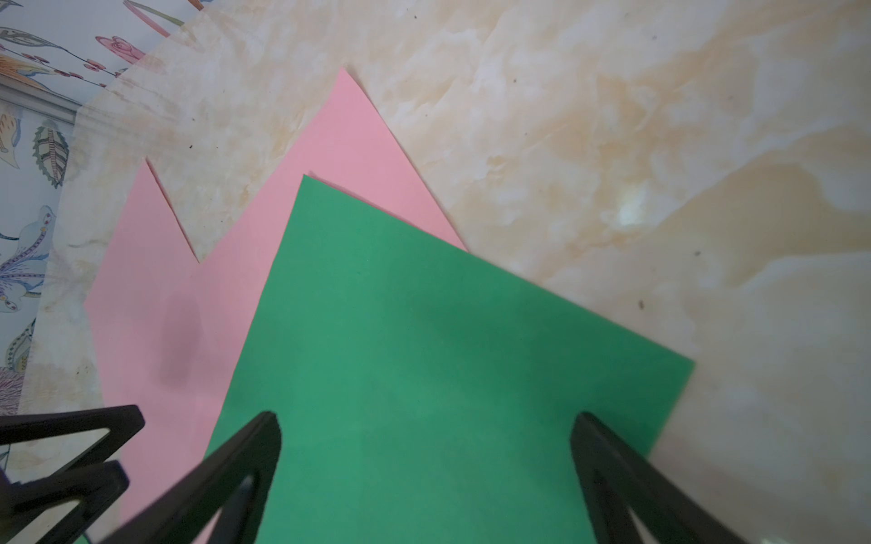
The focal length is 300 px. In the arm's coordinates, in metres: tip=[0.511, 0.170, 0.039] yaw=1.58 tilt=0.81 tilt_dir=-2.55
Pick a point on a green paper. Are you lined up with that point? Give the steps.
Green paper: pixel (428, 371)
Spot straight below the gripper: (458, 415)
Error right in the image ≈ -0.013 m
Error up in the image ≈ 0.014 m
Image right, in the arm's axes = (cos(yaw), sin(yaw)) = (cos(1.58), sin(1.58)) = (-0.009, 1.000)
Image up, in the arm's axes = (-sin(yaw), cos(yaw)) = (-1.000, -0.009)
Move = error right · image right + error up · image up = -0.013 · (-0.009, 1.000) + 0.014 · (-1.000, -0.009) = (-0.014, -0.013) m
New position = tip + move = (0.511, 0.170) + (-0.014, -0.013) = (0.497, 0.157) m
Distance to move = √((-0.014)² + (-0.013)²) = 0.019 m
Lined up (within 0.02 m)? 0.019 < 0.02, so yes
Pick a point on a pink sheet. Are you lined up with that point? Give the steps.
Pink sheet: pixel (173, 356)
Spot straight below the gripper: (458, 415)
Error right in the image ≈ -0.238 m
Error up in the image ≈ 0.006 m
Image right, in the arm's axes = (cos(yaw), sin(yaw)) = (cos(1.58), sin(1.58)) = (-0.009, 1.000)
Image up, in the arm's axes = (-sin(yaw), cos(yaw)) = (-1.000, -0.009)
Move = error right · image right + error up · image up = -0.238 · (-0.009, 1.000) + 0.006 · (-1.000, -0.009) = (-0.004, -0.238) m
New position = tip + move = (0.511, 0.170) + (-0.004, -0.238) = (0.507, -0.068) m
Distance to move = √((-0.004)² + (-0.238)²) = 0.238 m
Lined up (within 0.02 m)? 0.238 ≥ 0.02, so no
